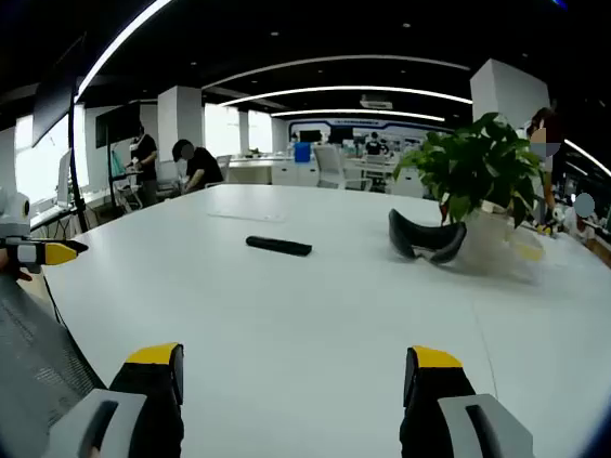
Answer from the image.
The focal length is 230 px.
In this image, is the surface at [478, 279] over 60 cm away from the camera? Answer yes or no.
No
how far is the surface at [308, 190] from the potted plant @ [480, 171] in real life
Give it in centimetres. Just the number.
87
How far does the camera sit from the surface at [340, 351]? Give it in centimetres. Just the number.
23
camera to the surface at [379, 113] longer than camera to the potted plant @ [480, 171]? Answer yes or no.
Yes
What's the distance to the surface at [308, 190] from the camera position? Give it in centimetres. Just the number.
113
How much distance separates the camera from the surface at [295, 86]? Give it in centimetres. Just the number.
441
